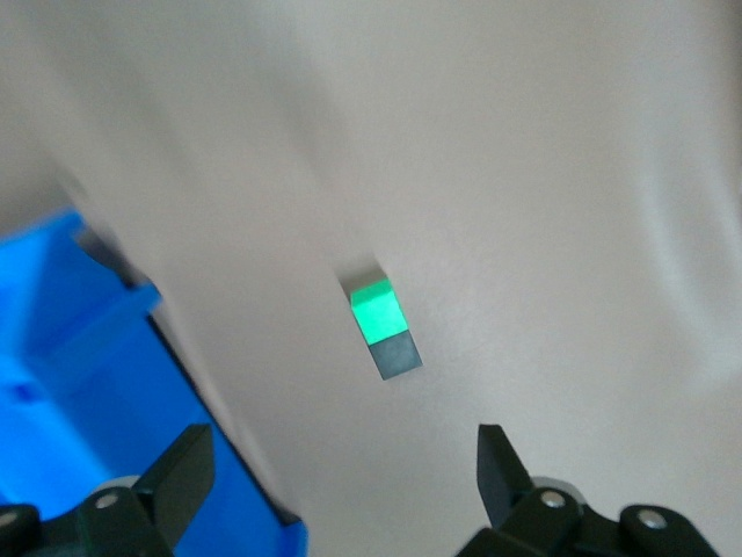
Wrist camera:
the blue bin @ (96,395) side relative to gripper (left/right):
Left.
forward reach from the fingertips to the blue bin:
3.8 inches.
